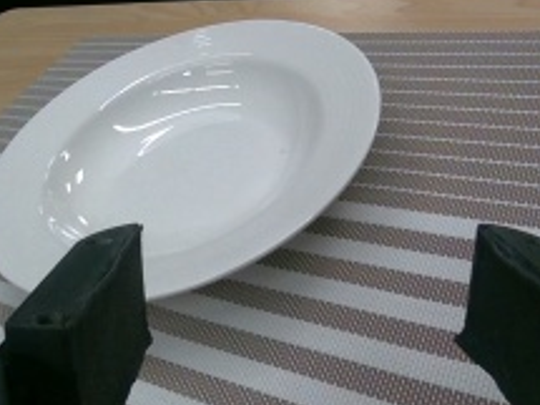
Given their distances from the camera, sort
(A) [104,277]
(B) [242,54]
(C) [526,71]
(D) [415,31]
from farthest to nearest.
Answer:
(D) [415,31]
(B) [242,54]
(C) [526,71]
(A) [104,277]

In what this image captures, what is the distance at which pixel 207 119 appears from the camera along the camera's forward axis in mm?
332

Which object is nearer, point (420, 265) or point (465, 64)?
point (420, 265)

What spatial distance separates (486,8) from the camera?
13.90 inches

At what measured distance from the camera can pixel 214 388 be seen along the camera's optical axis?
0.21 m

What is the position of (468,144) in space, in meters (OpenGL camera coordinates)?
(0.097, 0.028, -0.270)

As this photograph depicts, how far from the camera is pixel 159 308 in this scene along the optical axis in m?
0.25

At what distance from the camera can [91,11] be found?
1.749ft

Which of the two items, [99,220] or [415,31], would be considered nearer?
[99,220]

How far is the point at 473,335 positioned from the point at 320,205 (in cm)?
12.6

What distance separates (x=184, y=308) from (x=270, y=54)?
0.518 feet

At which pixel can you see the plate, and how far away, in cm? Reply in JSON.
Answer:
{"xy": [184, 154], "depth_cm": 31.9}

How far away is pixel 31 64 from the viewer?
48.3 cm

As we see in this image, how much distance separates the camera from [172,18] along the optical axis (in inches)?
18.53

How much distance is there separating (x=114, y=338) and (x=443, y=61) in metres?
0.29

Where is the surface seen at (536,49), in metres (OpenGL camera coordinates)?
(0.148, 0.085, -0.309)

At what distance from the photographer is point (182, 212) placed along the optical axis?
0.947 ft

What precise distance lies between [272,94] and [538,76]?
0.465ft
